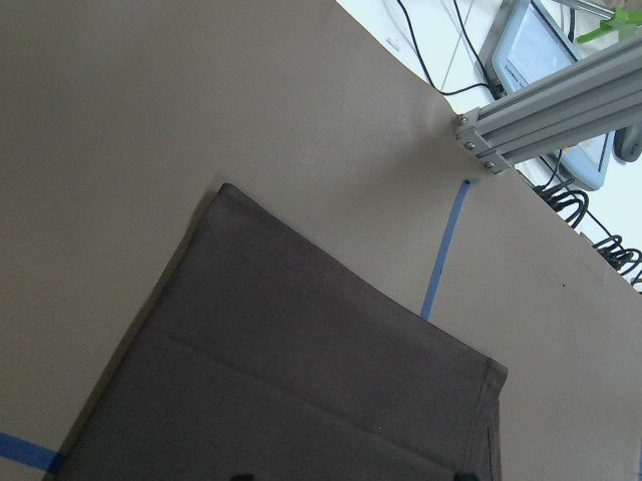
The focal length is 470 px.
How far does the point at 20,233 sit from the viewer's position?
0.839 ft

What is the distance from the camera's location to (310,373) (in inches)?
13.29

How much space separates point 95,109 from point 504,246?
1.298 feet

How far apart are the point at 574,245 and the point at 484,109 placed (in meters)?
0.230

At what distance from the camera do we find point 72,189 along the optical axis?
0.274 m

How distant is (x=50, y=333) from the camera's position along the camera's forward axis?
0.255 metres

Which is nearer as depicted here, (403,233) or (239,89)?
(239,89)

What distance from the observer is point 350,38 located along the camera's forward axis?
0.418 metres

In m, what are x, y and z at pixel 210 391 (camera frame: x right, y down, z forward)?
(-0.071, 0.094, 0.296)

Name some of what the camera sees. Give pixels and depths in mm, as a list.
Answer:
- aluminium post [542, 120]: 408 mm
- shirt [301, 381]: 332 mm

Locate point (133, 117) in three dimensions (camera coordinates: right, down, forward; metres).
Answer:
(-0.121, -0.081, 0.301)

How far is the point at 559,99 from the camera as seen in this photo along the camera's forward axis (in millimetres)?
383

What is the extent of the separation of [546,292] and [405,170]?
22.8cm

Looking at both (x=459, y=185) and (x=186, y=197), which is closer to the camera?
(x=186, y=197)

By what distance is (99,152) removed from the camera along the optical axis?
0.286m

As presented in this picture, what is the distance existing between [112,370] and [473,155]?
382 millimetres

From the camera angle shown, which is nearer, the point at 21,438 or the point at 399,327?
the point at 21,438

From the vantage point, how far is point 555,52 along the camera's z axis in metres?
0.767
